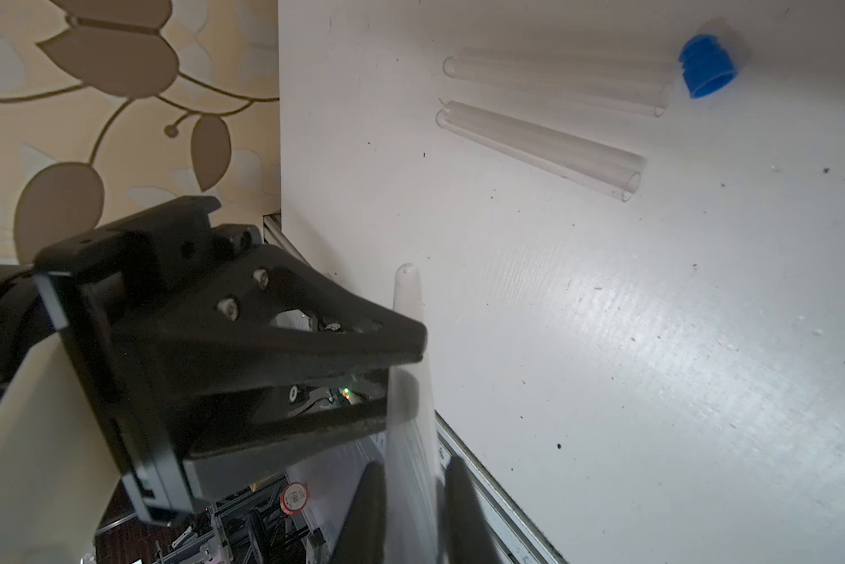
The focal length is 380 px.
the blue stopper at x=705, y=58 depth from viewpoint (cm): 15
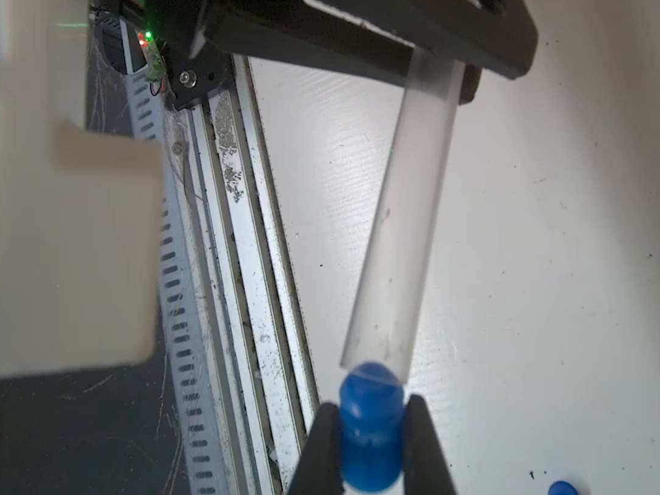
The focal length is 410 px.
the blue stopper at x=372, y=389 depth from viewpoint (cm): 9
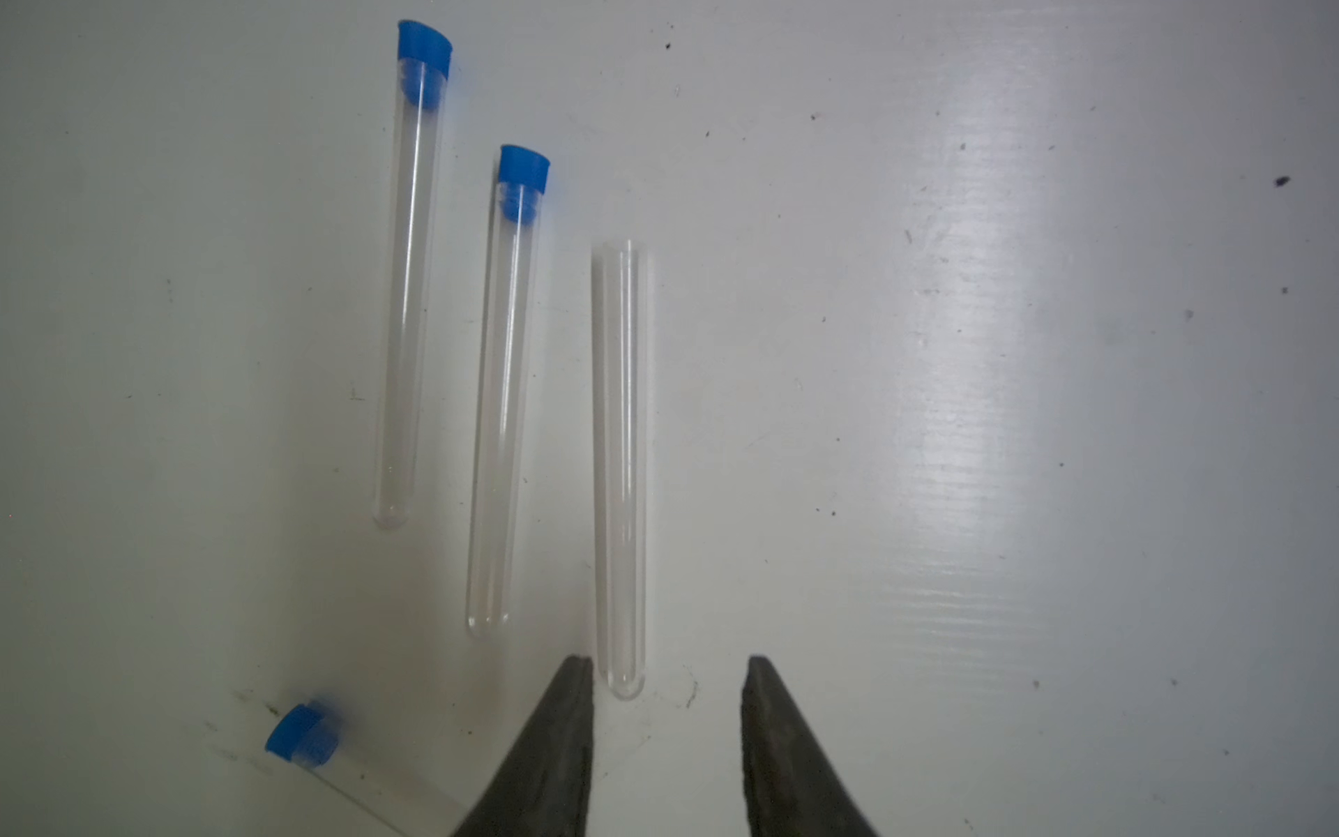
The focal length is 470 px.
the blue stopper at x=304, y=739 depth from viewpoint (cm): 18
